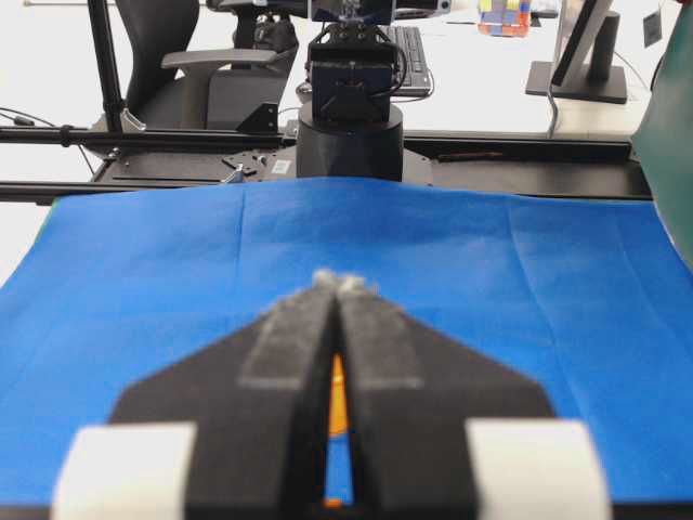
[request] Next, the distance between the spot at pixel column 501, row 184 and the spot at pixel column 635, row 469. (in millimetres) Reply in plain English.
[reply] Around 465 millimetres.
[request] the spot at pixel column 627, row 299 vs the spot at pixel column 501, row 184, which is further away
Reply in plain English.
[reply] The spot at pixel column 501, row 184 is the more distant one.
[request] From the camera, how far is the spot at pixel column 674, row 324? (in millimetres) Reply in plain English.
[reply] The spot at pixel column 674, row 324 sits about 633 millimetres away.
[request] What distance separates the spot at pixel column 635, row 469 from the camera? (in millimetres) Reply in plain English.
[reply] That's 492 millimetres.
